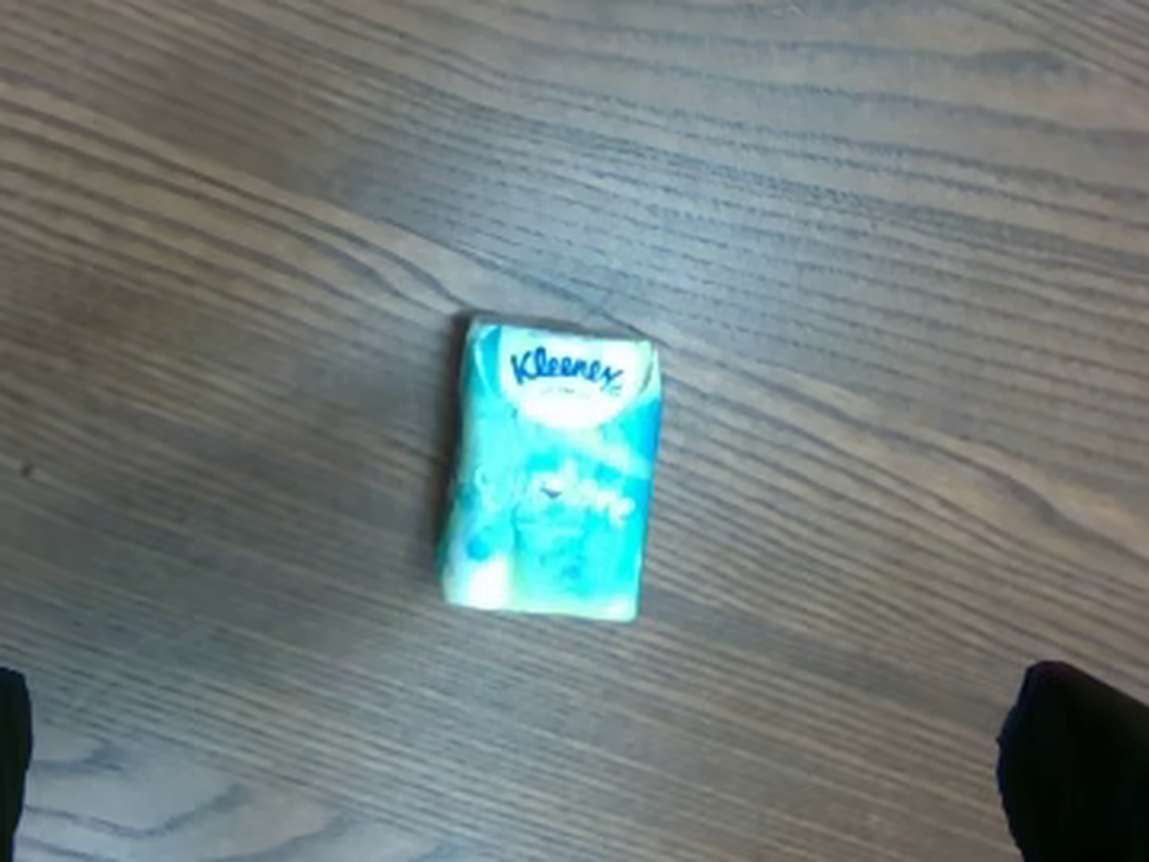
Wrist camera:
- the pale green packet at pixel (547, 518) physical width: 4.9cm
